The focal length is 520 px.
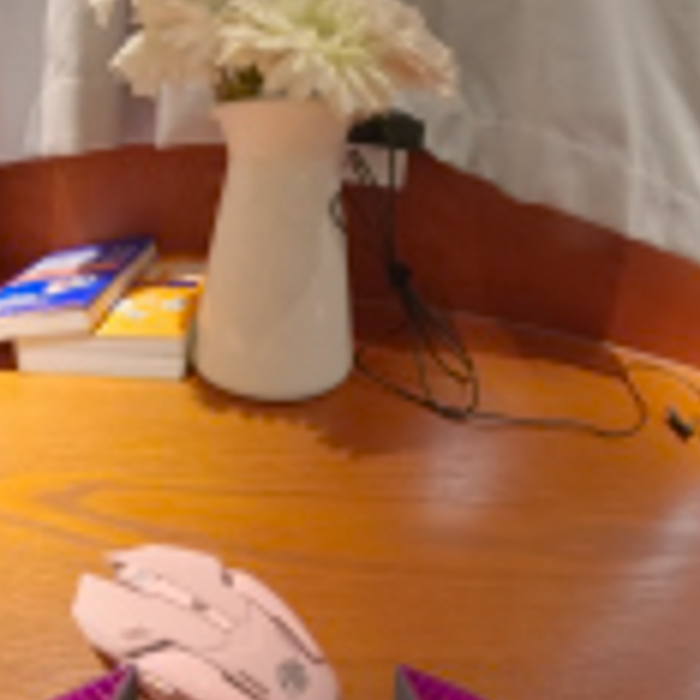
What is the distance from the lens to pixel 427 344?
1.696 feet

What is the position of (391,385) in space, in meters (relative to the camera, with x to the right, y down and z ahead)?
(0.035, 0.028, 0.432)

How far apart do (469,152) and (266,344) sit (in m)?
0.300

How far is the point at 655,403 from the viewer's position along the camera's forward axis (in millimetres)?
511

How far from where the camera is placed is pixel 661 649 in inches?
8.85

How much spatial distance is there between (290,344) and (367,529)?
0.149 metres

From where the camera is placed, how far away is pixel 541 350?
567mm

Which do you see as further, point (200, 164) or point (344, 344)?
point (200, 164)

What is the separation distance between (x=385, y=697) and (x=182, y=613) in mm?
97

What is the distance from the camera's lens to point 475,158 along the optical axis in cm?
49.0

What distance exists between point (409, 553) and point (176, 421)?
0.185 m

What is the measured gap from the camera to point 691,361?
2.135 feet

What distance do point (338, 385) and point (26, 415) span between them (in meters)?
0.244

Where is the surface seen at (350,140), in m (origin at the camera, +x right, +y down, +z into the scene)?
(0.006, -0.178, 0.418)

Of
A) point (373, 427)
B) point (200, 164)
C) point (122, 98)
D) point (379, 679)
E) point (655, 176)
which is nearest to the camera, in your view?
point (379, 679)

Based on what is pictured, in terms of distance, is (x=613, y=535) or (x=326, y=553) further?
(x=613, y=535)

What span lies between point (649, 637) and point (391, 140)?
1.304ft

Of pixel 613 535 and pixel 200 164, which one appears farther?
pixel 200 164

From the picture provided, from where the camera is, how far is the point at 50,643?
0.591 feet

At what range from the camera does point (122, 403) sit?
1.189ft

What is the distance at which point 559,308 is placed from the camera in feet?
2.024

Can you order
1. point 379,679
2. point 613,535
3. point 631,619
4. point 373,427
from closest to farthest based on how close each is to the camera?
1. point 379,679
2. point 631,619
3. point 613,535
4. point 373,427

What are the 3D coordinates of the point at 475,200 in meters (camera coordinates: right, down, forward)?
(0.143, -0.172, 0.561)
